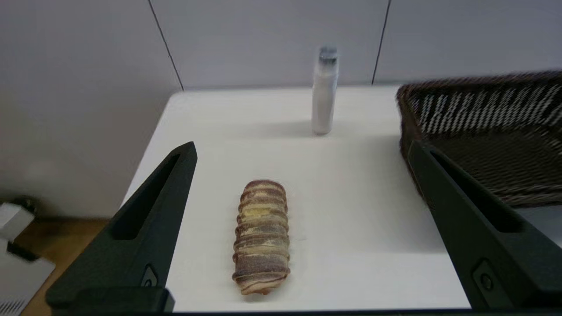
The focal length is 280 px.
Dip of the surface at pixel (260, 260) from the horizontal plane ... 6°
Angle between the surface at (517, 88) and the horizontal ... 87°
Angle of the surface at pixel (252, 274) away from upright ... 63°
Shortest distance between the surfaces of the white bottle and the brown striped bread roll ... 14.6 centimeters
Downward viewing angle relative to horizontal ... 49°
